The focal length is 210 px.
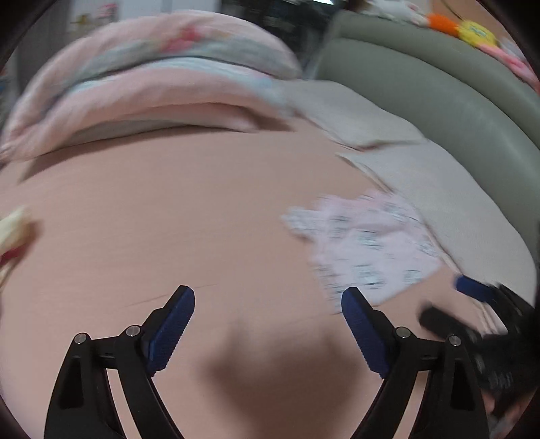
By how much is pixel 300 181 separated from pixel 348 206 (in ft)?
0.340

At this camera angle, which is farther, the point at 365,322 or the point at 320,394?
the point at 320,394

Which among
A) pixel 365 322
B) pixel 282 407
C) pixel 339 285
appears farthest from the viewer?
pixel 339 285

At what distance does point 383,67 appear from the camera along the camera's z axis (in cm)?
63.4

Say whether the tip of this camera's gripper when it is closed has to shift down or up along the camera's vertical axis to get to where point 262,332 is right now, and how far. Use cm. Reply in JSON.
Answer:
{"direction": "down", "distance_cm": 8.0}

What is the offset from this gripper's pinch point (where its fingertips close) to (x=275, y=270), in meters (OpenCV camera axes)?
(0.011, 0.018, 0.137)

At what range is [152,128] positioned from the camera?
0.452 metres

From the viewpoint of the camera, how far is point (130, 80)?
307mm

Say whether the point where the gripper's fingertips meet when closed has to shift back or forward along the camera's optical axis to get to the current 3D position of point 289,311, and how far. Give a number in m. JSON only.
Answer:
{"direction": "forward", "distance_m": 0.104}

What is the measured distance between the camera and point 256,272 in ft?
0.864

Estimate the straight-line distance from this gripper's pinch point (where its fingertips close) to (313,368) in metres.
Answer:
0.144

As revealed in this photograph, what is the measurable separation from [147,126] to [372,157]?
0.592 meters

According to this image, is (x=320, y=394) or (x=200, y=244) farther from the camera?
(x=200, y=244)

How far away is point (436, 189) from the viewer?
39.4 cm

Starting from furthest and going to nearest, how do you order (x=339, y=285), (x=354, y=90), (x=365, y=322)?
(x=354, y=90)
(x=339, y=285)
(x=365, y=322)

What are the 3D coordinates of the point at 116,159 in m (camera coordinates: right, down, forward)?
(-0.358, -0.168, 0.384)

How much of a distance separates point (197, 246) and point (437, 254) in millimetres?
437

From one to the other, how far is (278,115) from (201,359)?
56.8 centimetres

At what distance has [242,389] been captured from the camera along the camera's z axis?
6.70 inches

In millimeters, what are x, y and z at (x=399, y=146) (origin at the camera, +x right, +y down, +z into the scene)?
(390, -246, 494)

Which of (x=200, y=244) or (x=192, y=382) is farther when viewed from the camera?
(x=200, y=244)

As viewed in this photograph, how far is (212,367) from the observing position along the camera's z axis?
181mm

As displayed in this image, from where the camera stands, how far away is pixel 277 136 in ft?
1.659

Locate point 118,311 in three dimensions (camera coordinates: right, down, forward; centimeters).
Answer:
(-18.2, 10.0, 19.7)

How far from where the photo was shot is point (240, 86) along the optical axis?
1.337 feet

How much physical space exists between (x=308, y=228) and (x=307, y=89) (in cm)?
75.8
